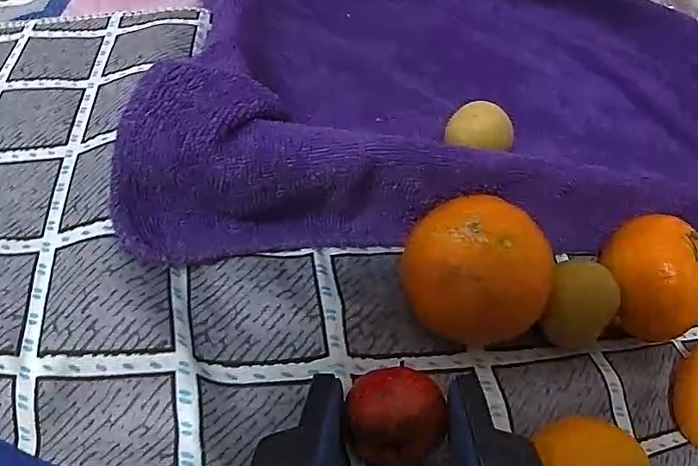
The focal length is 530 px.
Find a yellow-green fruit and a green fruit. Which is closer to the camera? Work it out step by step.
Yellow-green fruit: pixel (478, 126), depth ≈ 17.6 cm
Green fruit: pixel (581, 302), depth ≈ 14.6 cm
Compare the depths: 14.6 < 17.6
Answer: green fruit
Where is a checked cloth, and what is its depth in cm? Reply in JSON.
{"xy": [15, 139], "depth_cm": 14.4}
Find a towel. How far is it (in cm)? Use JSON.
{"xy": [446, 46], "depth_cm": 24.2}
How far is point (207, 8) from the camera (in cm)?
20.6
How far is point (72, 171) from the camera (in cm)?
14.1
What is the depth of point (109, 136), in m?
0.150
